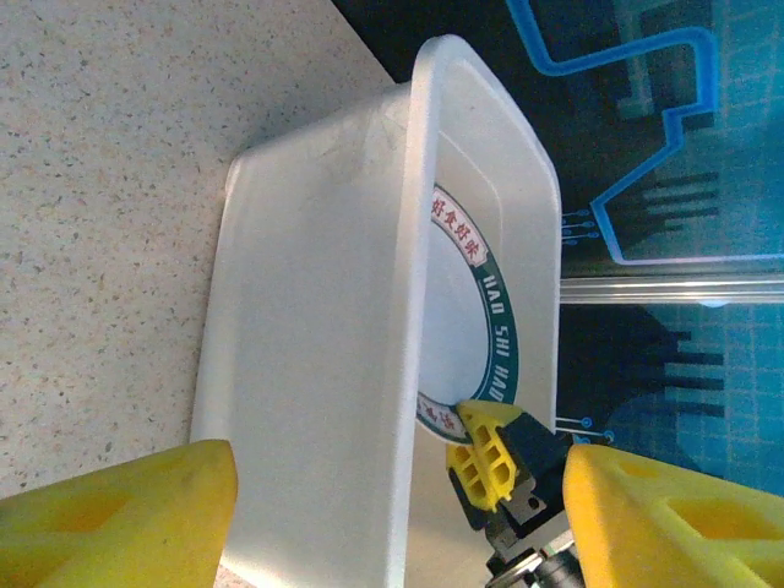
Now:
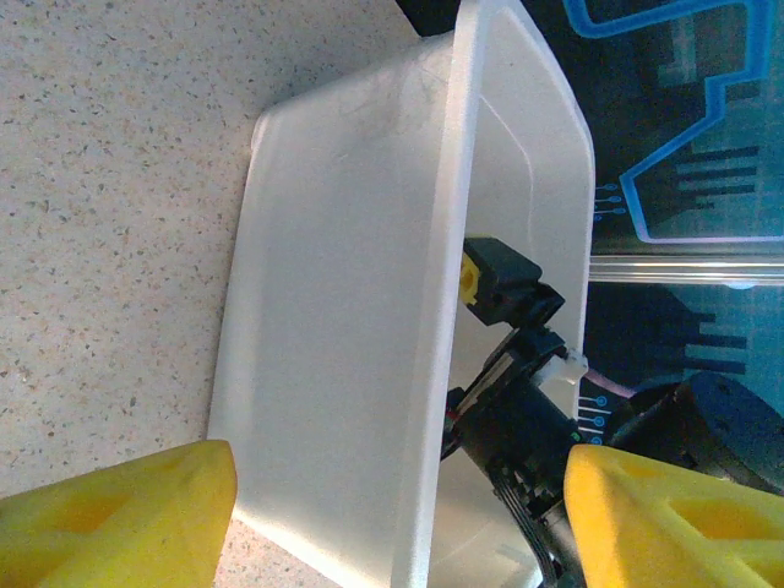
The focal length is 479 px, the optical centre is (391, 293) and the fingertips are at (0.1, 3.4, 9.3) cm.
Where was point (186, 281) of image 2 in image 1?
[162, 323]
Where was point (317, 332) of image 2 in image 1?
[292, 368]
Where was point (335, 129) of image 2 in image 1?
[304, 173]
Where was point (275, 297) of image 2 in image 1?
[250, 336]
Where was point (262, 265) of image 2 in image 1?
[237, 305]
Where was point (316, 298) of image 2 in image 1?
[290, 335]
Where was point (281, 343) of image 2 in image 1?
[257, 379]
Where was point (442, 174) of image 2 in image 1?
[404, 217]
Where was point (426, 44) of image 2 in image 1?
[388, 93]
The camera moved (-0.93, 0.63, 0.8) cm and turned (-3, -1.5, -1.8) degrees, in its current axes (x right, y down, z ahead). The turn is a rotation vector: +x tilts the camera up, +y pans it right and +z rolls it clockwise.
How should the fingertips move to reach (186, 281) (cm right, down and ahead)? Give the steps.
In image 1: (162, 323)
Lens distortion: small
Without the rotation = (162, 323) rotated by (3, 1.5, 1.8) degrees = (177, 291)
Parallax in y = 291 - 281 = 10 px
Pixels from centre = 291 - 293 = -2 px
Depth = (focal length * move down - pixels from centre * move ahead) / parallax = (479 * 0.63 - (-2) * 0.8) / 10 = (301.77 - (-1.6)) / 10 = 303.37 / 10 = 30.3 cm
Right of the camera = (x - centre x) * depth / focal length = (186 - 391) * 30.3 / 479 = -13.0 cm
Down from the camera = (y - centre y) * depth / focal length = (281 - 293) * 30.3 / 479 = -0.8 cm
From the fingertips = (right, down, depth) - fingertips = (-13.0, -0.8, 30.3) - (0.1, 3.4, 9.3) = (-13.1, -4.2, 21.0) cm
Would the fingertips close on that exact spot? no
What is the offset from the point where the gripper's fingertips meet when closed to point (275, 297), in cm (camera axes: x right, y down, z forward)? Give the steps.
In image 1: (250, 336)
Lens distortion: small
Without the rotation = (250, 336) rotated by (3, 1.5, 1.8) degrees = (263, 306)
Parallax in x = 263 - 275 = -12 px
Pixels from centre = 263 - 391 = -128 px
Depth = (focal length * move right - pixels from centre * move ahead) / parallax = (479 * (-0.93) - (-128) * 0.8) / (-12) = (-445.47 - (-102.4)) / (-12) = -343.07 / (-12) = 28.6 cm
Right of the camera = (x - centre x) * depth / focal length = (275 - 391) * 28.6 / 479 = -6.9 cm
Down from the camera = (y - centre y) * depth / focal length = (297 - 293) * 28.6 / 479 = 0.2 cm
From the fingertips = (right, down, depth) - fingertips = (-6.9, 0.2, 28.6) - (0.1, 3.4, 9.3) = (-7.0, -3.2, 19.3) cm
Would the fingertips close on that exact spot? no
